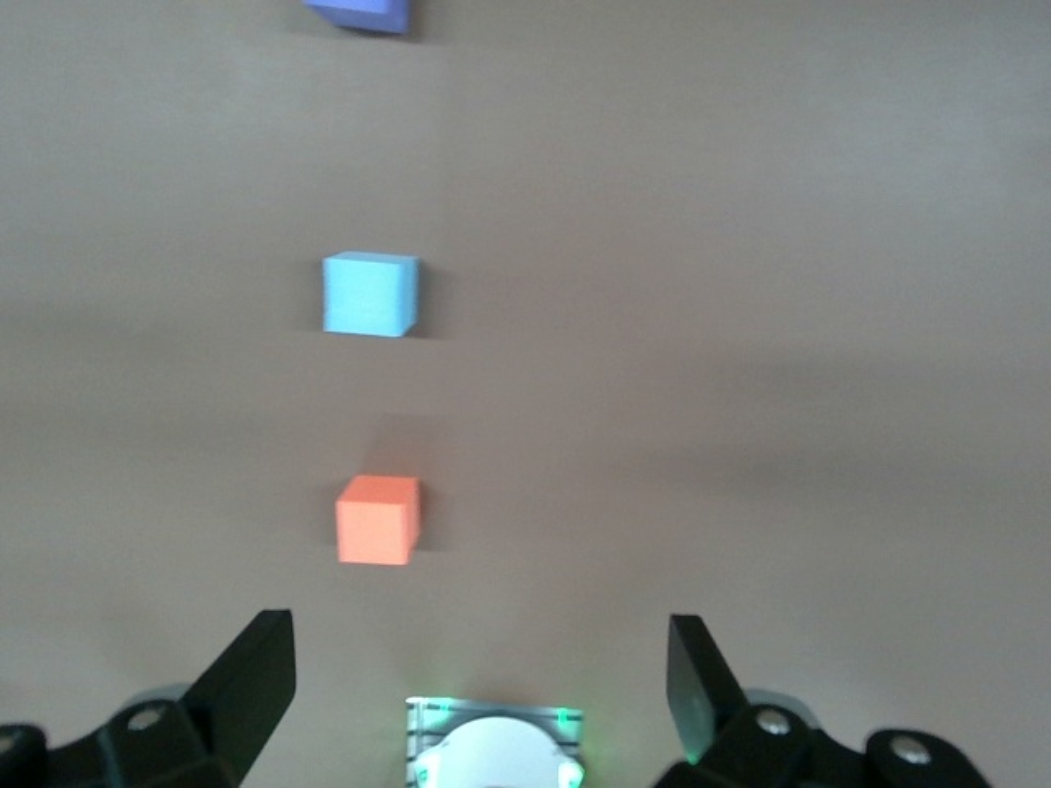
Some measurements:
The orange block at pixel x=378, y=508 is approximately 74 mm in width.
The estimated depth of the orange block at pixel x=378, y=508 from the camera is 574 mm.
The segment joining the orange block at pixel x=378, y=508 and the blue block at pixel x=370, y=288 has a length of 199 mm.
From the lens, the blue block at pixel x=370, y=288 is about 508 mm away.
